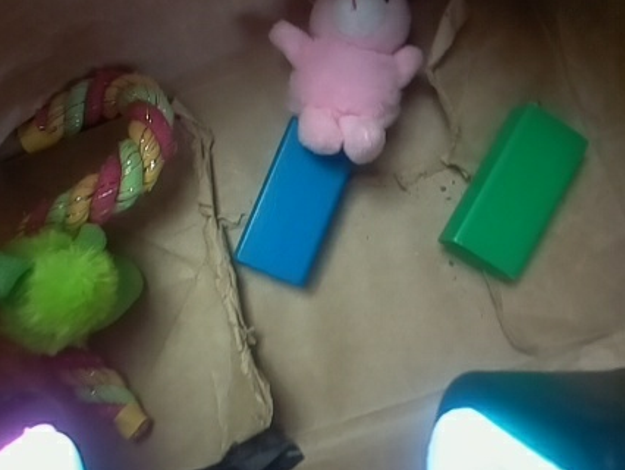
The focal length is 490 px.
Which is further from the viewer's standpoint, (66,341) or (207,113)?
(207,113)

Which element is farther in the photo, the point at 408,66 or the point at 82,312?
the point at 408,66

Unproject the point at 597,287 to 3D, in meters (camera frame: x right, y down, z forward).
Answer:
(0.114, 0.021, 0.205)

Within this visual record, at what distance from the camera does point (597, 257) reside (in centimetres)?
20.6

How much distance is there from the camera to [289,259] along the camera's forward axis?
190mm

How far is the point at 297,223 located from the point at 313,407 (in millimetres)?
77

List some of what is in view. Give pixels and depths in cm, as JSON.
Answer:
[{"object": "blue block", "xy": [295, 203], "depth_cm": 19.2}]

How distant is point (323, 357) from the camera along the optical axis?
0.20 meters

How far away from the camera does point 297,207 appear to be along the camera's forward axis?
0.19 metres

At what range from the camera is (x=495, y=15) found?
0.681 feet

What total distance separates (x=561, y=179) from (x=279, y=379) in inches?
5.32

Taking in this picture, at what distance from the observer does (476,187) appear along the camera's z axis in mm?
197

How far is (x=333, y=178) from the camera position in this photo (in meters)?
0.19

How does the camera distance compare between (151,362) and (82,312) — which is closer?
(82,312)

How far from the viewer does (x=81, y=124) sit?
193 mm

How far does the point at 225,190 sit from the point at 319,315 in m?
0.07

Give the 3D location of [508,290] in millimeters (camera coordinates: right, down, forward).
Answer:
(79, 22, 206)

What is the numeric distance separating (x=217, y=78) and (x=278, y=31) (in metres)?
0.04
